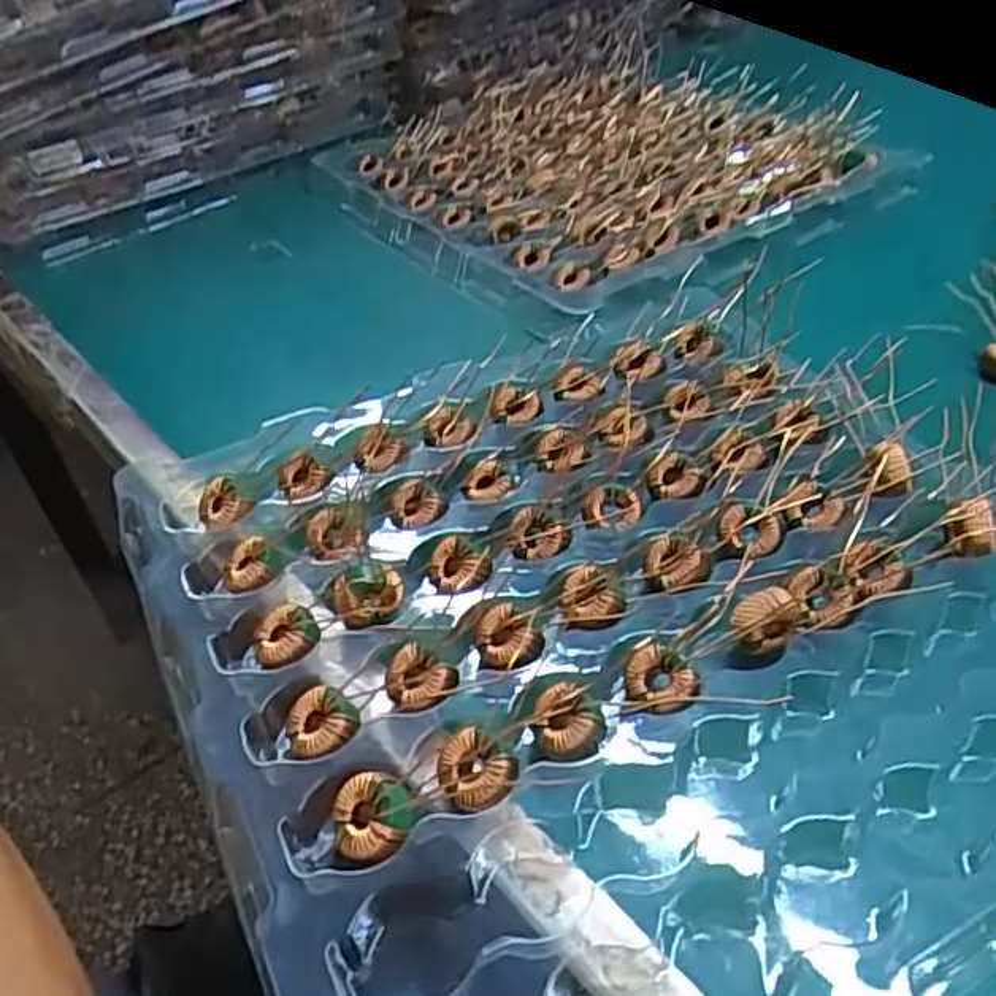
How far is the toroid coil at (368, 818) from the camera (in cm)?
23.8
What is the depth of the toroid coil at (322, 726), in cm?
26.3
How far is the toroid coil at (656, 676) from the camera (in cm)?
26.8
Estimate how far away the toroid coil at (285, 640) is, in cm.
28.9
